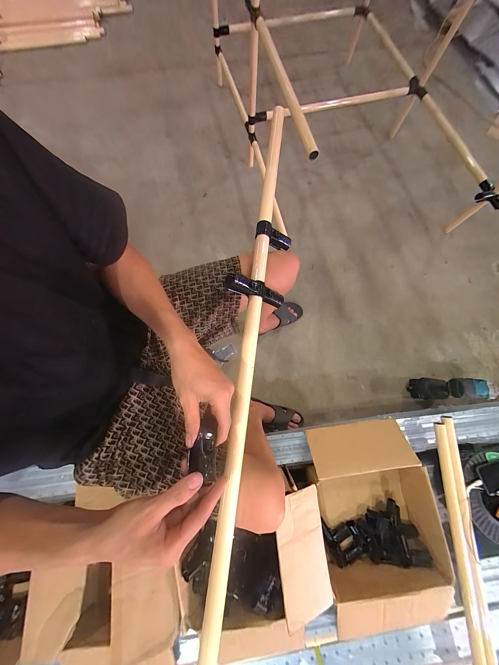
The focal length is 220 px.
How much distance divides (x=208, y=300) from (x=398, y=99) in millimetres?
1601

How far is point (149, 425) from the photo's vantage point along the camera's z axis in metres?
0.41

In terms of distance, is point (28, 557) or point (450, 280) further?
point (450, 280)

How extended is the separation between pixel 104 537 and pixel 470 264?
1.51 meters

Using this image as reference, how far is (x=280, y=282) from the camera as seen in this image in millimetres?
482

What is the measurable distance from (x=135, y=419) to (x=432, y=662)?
1054 millimetres

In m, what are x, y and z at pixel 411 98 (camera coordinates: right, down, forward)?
(0.823, -1.198, 1.119)

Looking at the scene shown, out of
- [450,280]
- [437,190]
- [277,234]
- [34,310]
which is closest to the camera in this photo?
[34,310]

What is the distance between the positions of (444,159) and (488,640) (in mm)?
1844

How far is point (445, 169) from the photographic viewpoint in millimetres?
1134

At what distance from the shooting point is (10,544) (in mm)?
248

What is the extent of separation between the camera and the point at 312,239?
1055mm

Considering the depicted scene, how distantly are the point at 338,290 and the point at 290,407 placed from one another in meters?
0.52

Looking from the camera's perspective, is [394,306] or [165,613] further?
[394,306]

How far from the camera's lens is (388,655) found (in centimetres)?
63.1

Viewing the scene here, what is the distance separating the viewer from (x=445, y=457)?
2.142 feet

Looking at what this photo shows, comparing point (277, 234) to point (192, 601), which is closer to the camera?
point (277, 234)

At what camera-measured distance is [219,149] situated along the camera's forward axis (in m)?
1.14

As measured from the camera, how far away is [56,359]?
258 millimetres

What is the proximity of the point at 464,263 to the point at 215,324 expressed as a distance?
1226 millimetres

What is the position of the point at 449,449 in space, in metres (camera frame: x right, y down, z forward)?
(0.574, 0.335, 0.645)

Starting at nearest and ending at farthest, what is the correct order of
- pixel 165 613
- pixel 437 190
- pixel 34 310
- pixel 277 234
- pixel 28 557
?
pixel 34 310, pixel 28 557, pixel 277 234, pixel 165 613, pixel 437 190

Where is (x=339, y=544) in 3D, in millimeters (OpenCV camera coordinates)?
(267, 625, 668)
